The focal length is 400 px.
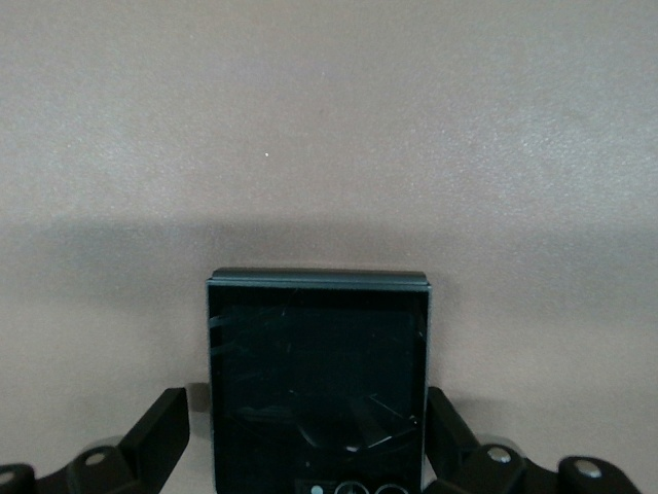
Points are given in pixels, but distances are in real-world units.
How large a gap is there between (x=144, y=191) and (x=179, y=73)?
0.143ft

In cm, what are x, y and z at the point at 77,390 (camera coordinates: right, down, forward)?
(-9.8, 5.5, 15.2)

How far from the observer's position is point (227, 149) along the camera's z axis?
139 mm

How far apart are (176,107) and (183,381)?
3.92 inches

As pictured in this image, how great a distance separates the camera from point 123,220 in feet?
0.474

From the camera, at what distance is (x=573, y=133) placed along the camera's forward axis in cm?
12.9

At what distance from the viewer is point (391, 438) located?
0.130 m

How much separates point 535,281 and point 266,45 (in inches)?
4.79

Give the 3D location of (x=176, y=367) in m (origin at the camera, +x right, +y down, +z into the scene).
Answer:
(-0.058, 0.045, 0.148)

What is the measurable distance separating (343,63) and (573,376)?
0.436 ft

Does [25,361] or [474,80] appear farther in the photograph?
[25,361]

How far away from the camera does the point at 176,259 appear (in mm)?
144

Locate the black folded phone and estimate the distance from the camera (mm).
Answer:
(317, 360), 129 mm

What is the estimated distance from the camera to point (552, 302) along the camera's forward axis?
0.442 ft

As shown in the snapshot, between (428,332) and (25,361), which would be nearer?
(428,332)

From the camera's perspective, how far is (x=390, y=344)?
0.414 ft

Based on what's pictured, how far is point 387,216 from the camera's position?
0.449 ft
